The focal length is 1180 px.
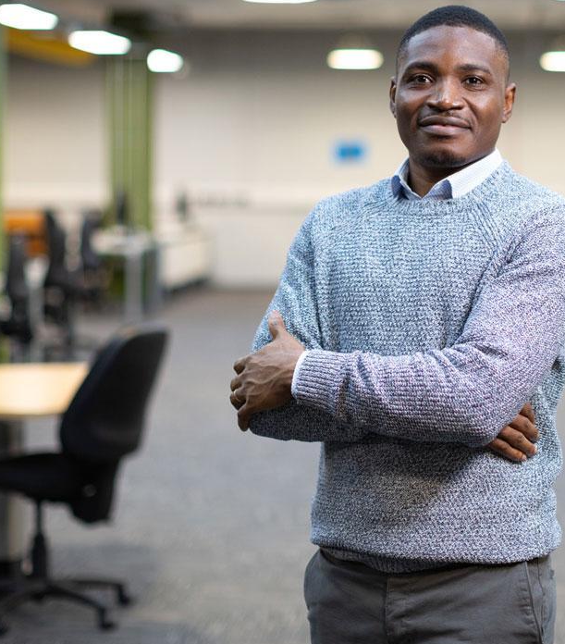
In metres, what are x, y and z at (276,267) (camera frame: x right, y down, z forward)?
(-0.09, -0.79, 17.08)

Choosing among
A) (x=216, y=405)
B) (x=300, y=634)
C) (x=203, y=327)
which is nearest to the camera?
(x=300, y=634)

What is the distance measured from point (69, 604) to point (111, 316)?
30.3ft

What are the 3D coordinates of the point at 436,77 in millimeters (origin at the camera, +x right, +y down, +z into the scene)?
(221, -352, 1688)

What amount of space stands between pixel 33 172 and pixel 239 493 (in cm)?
1253

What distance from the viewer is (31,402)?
4079 mm

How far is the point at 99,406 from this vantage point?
393cm

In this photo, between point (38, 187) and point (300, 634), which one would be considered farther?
point (38, 187)

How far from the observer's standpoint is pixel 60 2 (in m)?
14.1

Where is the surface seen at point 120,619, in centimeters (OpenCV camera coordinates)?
(-56, 104, 412)

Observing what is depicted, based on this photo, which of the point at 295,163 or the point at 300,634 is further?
the point at 295,163

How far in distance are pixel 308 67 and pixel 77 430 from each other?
13.7 metres

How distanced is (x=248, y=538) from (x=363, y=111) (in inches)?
495

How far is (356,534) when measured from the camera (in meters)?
1.68

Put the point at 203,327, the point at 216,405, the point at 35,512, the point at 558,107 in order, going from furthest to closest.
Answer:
1. the point at 558,107
2. the point at 203,327
3. the point at 216,405
4. the point at 35,512

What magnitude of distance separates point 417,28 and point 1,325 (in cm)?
737

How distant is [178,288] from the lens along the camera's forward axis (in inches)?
615

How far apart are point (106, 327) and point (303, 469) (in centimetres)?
654

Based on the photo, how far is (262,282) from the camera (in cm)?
1717

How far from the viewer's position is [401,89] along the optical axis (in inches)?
67.8

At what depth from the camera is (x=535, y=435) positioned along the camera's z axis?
5.37 ft

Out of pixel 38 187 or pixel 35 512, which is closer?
pixel 35 512

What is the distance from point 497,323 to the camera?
1.58 m
